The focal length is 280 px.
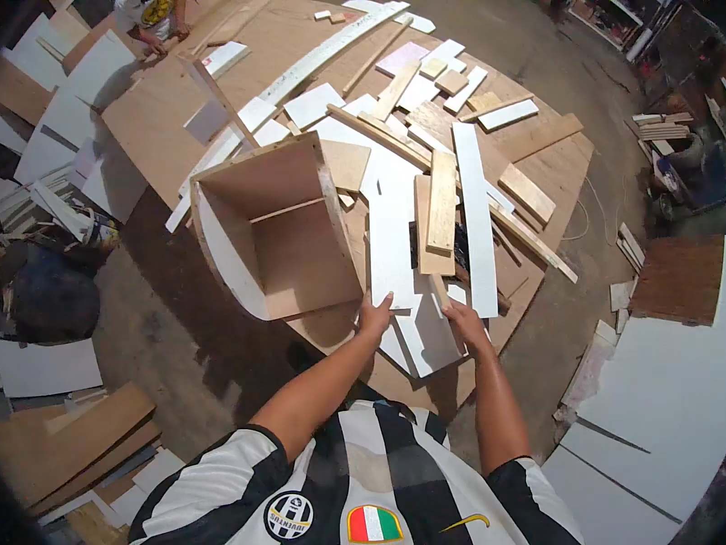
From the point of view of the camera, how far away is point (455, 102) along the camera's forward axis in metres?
0.770

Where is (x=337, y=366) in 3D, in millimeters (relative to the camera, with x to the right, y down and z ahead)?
(-45, 162, 461)

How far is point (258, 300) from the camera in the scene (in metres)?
0.688

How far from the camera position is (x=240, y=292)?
588 mm

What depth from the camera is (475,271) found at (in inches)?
26.88

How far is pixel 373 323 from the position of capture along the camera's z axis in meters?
0.588

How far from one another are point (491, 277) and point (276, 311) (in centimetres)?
58.2

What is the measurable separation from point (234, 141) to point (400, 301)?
72.1cm

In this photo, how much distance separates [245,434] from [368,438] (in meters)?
0.192

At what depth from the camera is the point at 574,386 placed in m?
1.232

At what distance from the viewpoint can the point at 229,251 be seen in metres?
0.566

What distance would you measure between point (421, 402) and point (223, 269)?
0.602m

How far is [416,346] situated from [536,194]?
57.9 centimetres

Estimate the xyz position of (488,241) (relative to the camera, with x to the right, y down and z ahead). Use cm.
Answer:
(33.2, -8.0, 68.5)

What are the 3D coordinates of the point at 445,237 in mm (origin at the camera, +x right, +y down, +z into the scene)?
(206, -87, 670)

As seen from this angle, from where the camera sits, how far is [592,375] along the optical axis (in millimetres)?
1185

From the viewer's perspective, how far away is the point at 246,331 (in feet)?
4.862

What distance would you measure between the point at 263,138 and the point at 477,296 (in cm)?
73.4
